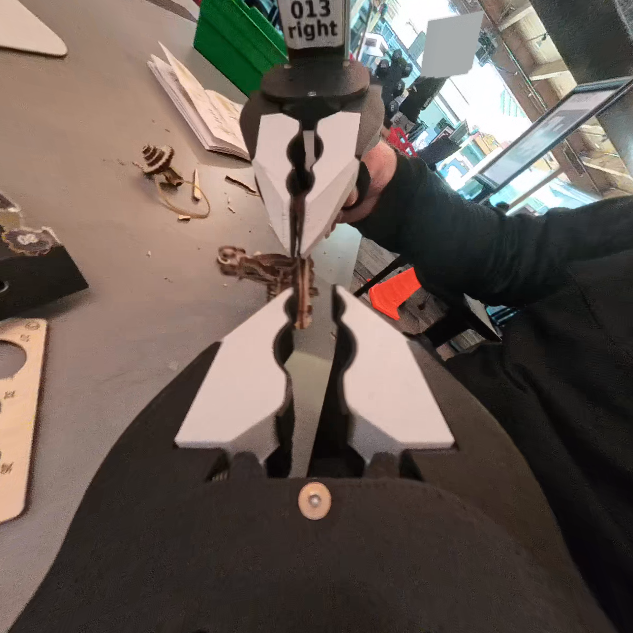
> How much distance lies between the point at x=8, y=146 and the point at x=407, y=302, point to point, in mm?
The Euclidean distance from the point at x=8, y=146 to the point at x=407, y=302 measures 2573 mm.
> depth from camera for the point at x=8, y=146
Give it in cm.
Along the camera's viewing axis, the point at x=8, y=146 is 18.2 cm out.
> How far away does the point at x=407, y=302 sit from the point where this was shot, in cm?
Relative to the camera, the point at x=407, y=302 sits at a depth of 251.9 cm.
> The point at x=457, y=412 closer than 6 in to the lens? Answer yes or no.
Yes
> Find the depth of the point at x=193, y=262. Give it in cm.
Relative to the camera, the point at x=193, y=262 sits at a depth of 23.1 cm.
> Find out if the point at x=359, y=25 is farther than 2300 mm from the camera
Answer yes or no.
Yes
